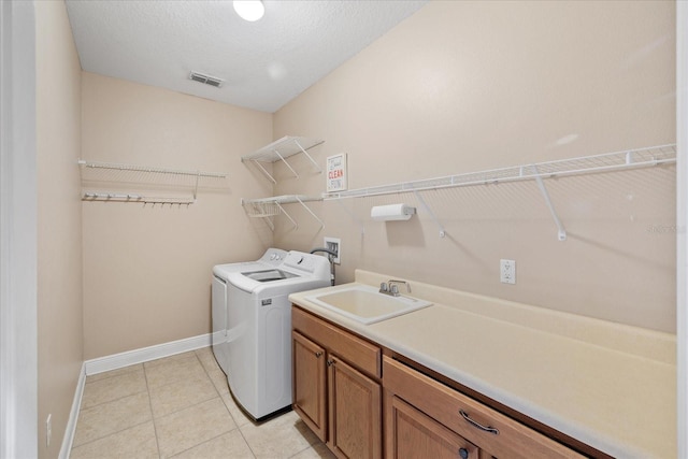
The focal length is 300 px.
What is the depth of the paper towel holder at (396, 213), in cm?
180.5
